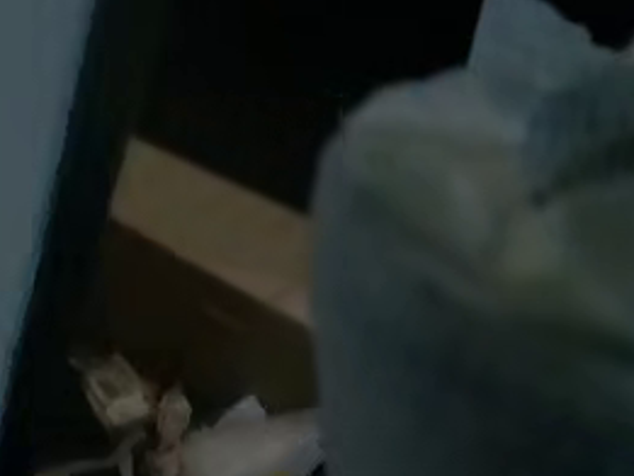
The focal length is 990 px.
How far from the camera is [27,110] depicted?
29.6 centimetres

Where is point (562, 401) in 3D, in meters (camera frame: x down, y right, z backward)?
(0.012, 0.018, -0.070)

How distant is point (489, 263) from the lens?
0.205 ft

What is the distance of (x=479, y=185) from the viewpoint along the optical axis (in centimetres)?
6.6

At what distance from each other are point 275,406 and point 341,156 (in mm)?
789

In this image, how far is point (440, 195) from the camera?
2.54 inches

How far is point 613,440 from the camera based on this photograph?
0.07 m

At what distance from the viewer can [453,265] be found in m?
0.06

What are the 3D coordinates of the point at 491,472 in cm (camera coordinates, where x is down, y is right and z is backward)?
(1.5, 1.1, -6.0)

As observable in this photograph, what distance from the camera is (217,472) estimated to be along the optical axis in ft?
2.38

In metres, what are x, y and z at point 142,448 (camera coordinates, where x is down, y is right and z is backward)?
(0.161, -0.134, -0.745)

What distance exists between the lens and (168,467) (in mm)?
731

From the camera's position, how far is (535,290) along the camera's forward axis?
64 mm
